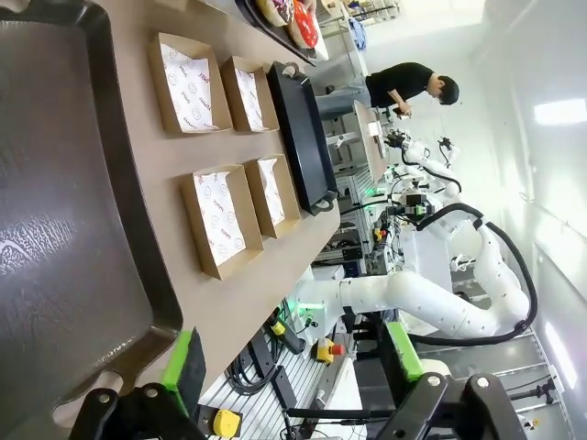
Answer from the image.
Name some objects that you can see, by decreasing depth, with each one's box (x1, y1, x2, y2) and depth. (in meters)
black tray: [268, 62, 338, 215]; 0.854 m
white printed paper liner: [259, 159, 285, 226]; 0.658 m
white printed paper liner: [235, 69, 268, 131]; 0.619 m
brown cardboard box: [246, 154, 301, 238]; 0.571 m
yellow emergency stop button: [213, 410, 240, 437]; 0.566 m
brown cardboard box: [220, 56, 279, 132]; 0.556 m
brown cardboard box: [182, 165, 263, 280]; 0.525 m
brown cardboard box: [148, 33, 232, 134]; 0.500 m
white printed paper liner: [194, 171, 246, 266]; 0.487 m
white printed paper liner: [161, 44, 217, 132]; 0.447 m
dark brown baking tray: [0, 0, 183, 440]; 0.261 m

